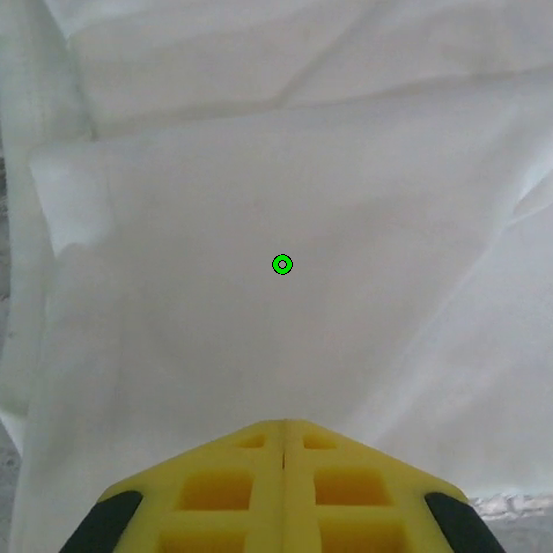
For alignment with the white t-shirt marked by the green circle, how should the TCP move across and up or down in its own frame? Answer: Slide 0.0 cm to the right and 0.7 cm up.
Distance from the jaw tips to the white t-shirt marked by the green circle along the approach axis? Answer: Something like 7.6 cm.
